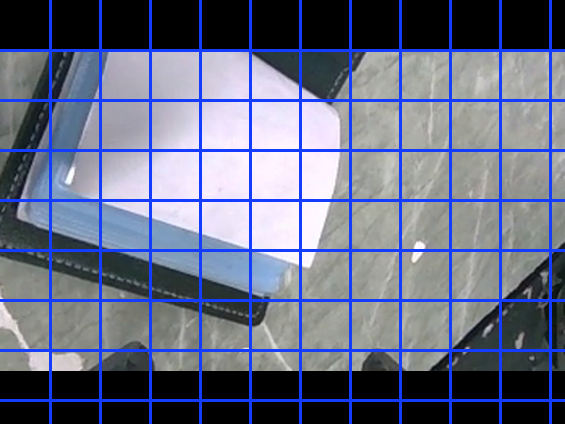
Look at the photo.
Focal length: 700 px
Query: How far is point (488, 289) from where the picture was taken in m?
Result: roughly 0.379 meters
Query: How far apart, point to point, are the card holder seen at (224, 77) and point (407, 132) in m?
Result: roughly 0.116 meters
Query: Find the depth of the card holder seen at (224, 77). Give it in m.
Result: roughly 0.210 meters
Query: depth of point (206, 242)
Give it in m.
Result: roughly 0.225 meters
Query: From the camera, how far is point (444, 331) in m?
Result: roughly 0.360 meters
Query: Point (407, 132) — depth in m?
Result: roughly 0.301 meters
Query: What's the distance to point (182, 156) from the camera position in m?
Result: roughly 0.204 meters
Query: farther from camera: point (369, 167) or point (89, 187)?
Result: point (369, 167)
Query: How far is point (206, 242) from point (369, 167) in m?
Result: roughly 0.093 meters
